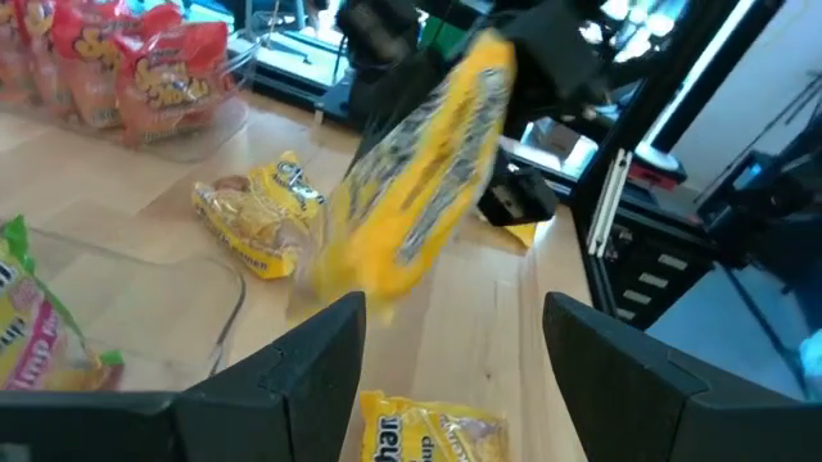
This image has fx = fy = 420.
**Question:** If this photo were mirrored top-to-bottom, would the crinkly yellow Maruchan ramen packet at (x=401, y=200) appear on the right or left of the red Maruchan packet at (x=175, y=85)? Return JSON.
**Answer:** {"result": "right"}

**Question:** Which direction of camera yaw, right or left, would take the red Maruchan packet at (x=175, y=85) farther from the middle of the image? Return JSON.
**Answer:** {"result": "right"}

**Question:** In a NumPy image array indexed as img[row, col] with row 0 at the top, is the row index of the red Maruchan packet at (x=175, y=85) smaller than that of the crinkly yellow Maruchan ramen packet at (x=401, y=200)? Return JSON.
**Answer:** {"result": "yes"}

